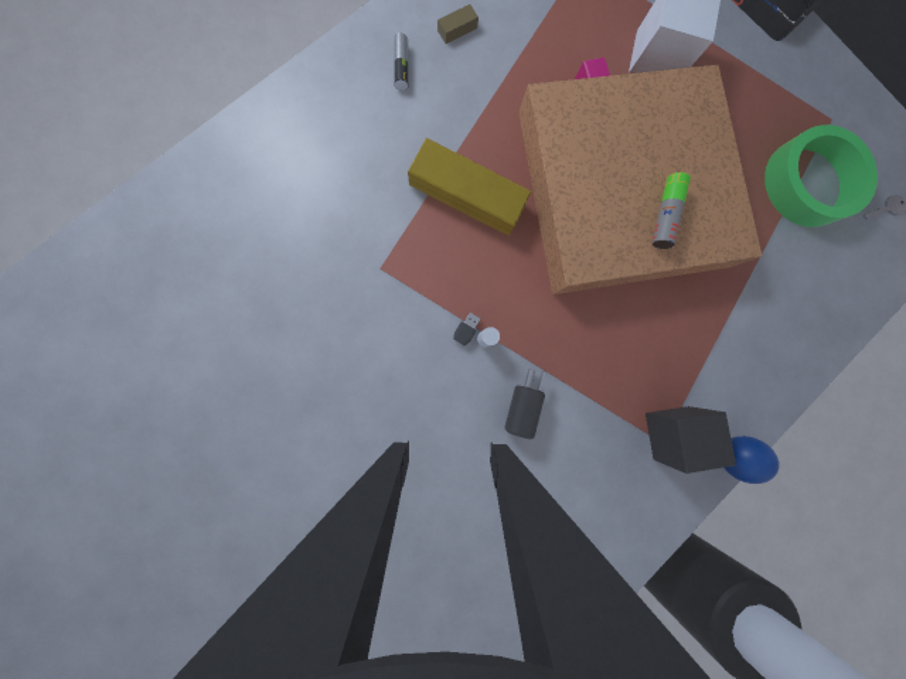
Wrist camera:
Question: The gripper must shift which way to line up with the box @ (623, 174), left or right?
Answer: Right.

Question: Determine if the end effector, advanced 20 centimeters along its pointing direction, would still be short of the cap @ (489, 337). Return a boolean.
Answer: False

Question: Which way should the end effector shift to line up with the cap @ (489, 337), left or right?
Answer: Right.

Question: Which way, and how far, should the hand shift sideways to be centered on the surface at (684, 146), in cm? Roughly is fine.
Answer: 22 centimeters right.

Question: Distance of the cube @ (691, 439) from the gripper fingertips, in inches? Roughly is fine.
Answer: 10 inches.

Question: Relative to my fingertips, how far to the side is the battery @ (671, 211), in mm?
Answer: 193 millimeters right.

